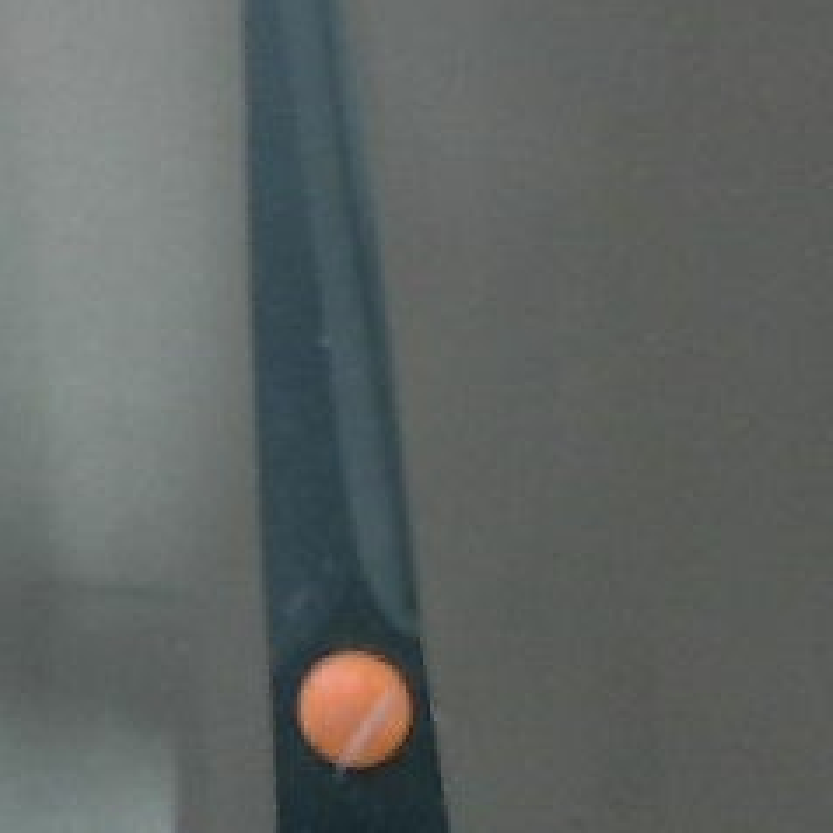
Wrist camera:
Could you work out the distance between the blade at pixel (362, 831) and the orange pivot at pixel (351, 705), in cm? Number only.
1.1
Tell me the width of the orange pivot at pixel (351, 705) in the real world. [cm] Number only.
1.0
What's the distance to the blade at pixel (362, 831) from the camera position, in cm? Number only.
14.4
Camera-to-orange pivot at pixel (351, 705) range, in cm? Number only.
14.6
